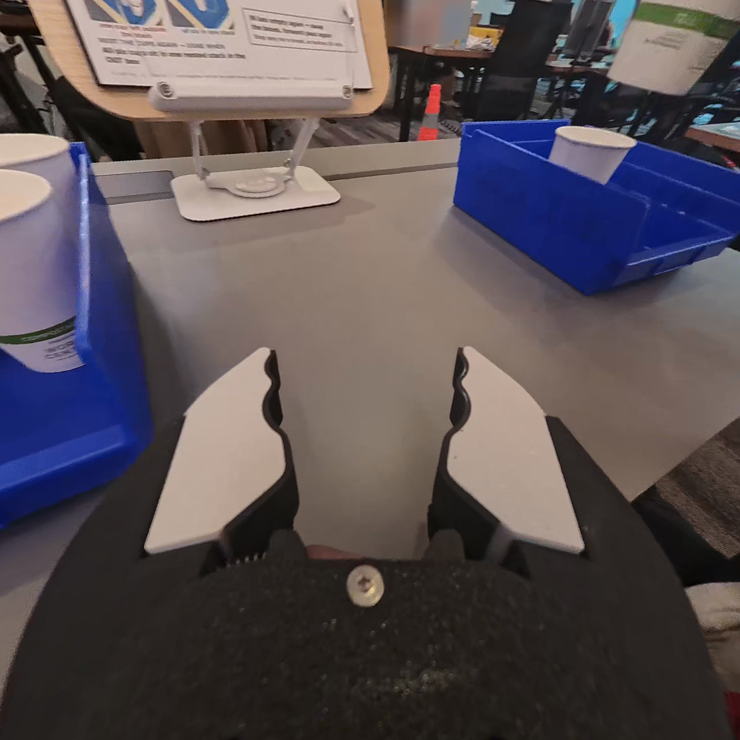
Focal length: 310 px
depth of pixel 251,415 Around 8.8 cm.
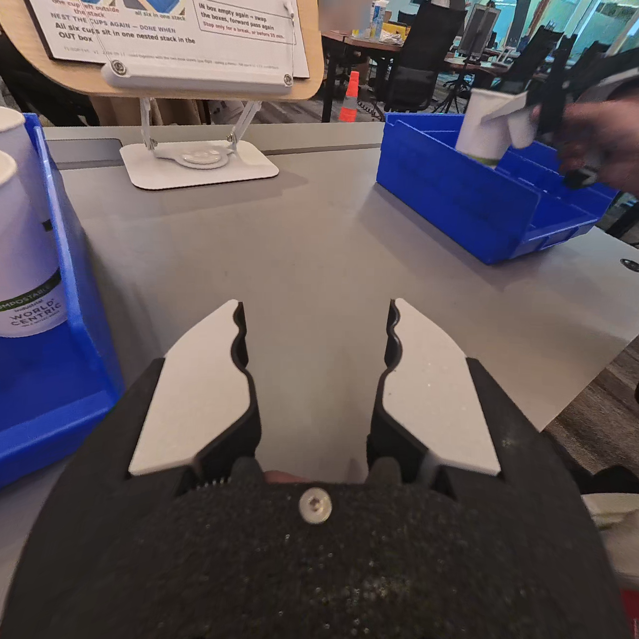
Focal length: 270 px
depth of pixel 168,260 Around 29.2 cm.
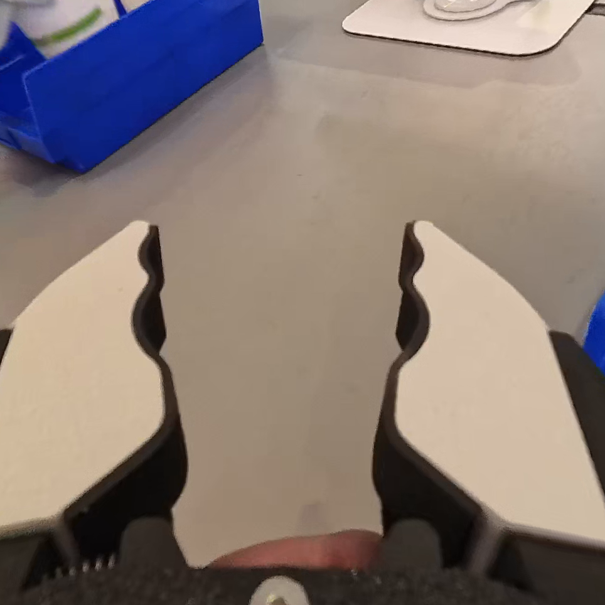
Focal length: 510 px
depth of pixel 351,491 Around 23.7 cm.
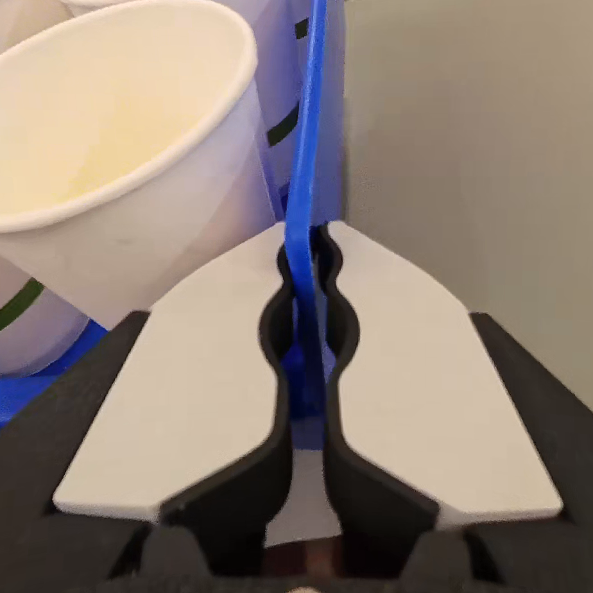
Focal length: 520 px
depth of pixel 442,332 Around 9.0 cm.
